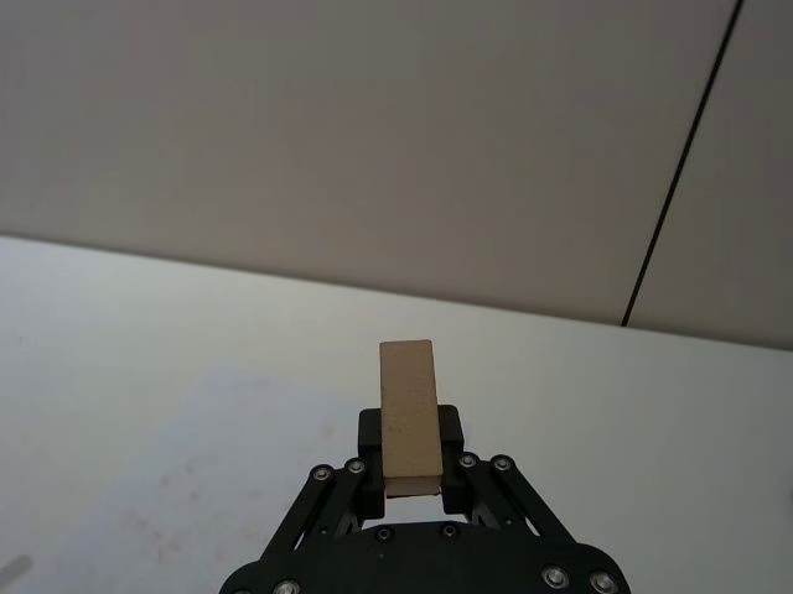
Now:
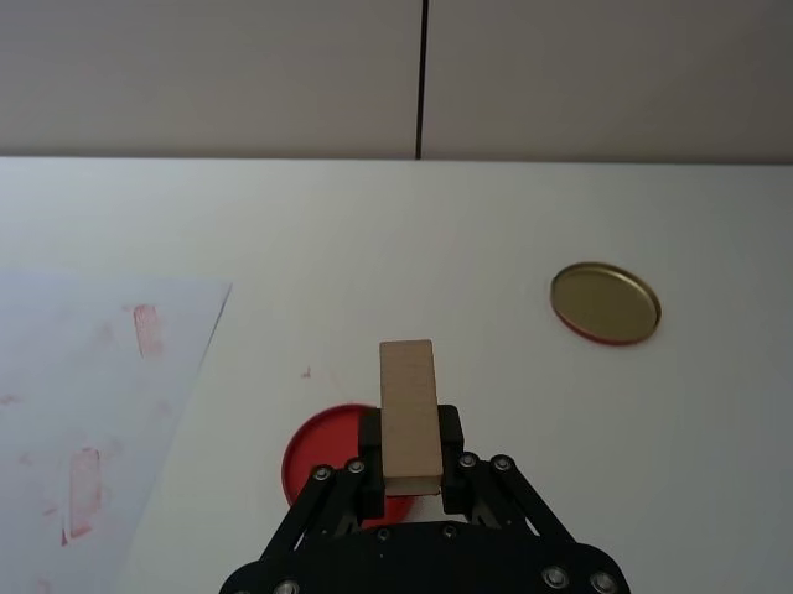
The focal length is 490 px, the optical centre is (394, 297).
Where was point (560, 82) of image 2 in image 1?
[788, 279]
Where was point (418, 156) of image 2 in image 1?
[624, 322]
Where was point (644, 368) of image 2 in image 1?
out of view
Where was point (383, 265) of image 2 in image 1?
[606, 435]
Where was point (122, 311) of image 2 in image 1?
hidden
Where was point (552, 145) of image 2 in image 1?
[766, 332]
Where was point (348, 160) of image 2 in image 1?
[558, 319]
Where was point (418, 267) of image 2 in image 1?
[641, 444]
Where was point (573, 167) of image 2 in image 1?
[790, 357]
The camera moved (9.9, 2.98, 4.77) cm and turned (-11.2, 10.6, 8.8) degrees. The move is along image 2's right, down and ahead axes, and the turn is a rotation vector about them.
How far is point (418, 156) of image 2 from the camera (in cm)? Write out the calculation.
Match in image 1: (624, 322)
Lens distortion: small
Corrected for the turn = (624, 322) rotated by (11.2, -10.6, -8.8) degrees = (518, 200)
Parallax in x = 518 - 418 = 100 px
Pixels from centre = 518 - 394 = 124 px
Depth = (focal length * move right - pixels from centre * move ahead) / parallax = (490 * 9.9 - 124 * 4.77) / 100 = (4851 - 591.48) / 100 = 4259.52 / 100 = 42.6 cm
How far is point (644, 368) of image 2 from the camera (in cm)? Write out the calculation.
Match in image 1: out of view, so can't triangulate
Depth ~ 27.6 cm
